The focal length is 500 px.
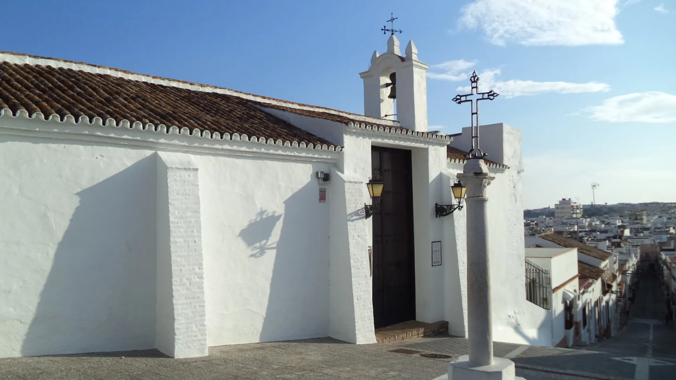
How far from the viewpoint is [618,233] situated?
63.2 m

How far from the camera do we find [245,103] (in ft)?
35.7

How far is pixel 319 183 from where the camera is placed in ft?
29.1

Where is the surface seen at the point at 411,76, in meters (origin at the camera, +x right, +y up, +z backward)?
(1.77, 2.76, -12.10)

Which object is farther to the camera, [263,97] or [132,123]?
[263,97]

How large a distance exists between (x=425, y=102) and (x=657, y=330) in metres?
29.4

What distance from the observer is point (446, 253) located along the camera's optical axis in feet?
34.9

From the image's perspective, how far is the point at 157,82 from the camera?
33.8 feet

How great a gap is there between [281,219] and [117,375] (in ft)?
11.6

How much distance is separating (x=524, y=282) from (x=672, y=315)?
30544 mm

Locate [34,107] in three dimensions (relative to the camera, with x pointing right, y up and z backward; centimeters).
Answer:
(-380, 103, -626)

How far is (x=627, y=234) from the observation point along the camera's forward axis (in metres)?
71.4

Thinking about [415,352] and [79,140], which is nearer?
[79,140]

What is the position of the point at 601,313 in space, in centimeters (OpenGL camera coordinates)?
(1344, -632, -2553)

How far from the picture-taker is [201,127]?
7715 mm

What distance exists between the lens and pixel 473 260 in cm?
539

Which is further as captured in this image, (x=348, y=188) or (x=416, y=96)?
(x=416, y=96)

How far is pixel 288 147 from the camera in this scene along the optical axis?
8.38 metres

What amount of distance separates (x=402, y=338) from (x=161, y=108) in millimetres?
5884

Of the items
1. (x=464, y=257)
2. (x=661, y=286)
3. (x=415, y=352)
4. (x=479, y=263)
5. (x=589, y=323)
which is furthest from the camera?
(x=661, y=286)

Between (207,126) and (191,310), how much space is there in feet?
9.38

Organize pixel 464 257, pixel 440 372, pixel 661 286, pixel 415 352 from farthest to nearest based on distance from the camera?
pixel 661 286 → pixel 464 257 → pixel 415 352 → pixel 440 372

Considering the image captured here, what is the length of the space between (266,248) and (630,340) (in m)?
24.6
